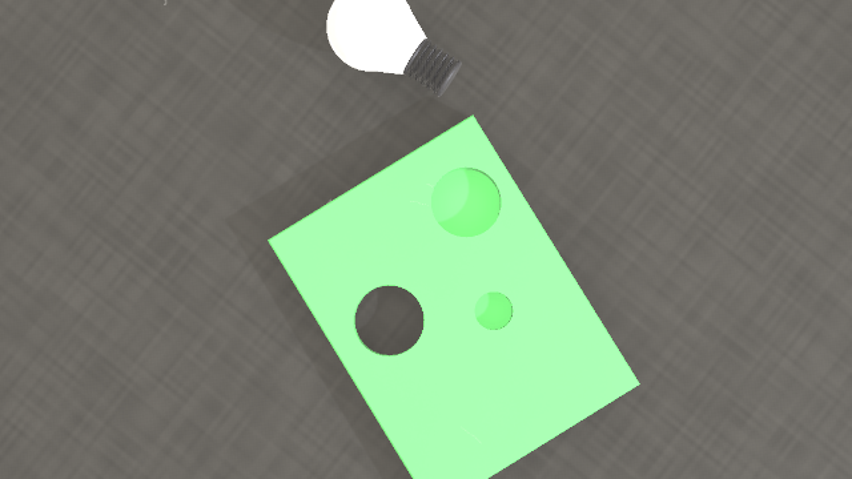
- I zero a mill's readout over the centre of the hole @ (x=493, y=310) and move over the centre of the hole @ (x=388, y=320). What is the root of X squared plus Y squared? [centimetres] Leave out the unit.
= 3.4
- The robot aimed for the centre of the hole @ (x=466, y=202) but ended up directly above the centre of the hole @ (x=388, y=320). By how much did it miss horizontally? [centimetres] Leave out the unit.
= 4.6
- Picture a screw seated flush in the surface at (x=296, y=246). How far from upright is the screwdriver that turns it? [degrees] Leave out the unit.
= 0
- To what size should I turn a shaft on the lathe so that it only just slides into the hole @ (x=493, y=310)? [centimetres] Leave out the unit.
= 1.2
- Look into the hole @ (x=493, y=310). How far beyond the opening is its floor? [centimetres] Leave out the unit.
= 0.4
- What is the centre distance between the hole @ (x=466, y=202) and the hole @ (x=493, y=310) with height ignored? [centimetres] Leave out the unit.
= 3.6
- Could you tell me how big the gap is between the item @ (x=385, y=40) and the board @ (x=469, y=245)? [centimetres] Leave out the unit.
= 1.1
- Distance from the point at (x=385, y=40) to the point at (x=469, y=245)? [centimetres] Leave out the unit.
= 7.0
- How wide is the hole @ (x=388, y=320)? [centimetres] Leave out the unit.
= 2.3
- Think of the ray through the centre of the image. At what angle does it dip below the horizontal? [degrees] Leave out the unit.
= 87
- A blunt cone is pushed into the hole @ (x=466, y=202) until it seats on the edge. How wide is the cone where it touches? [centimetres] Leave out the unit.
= 2.3
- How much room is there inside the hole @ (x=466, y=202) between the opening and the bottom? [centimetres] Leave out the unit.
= 0.6
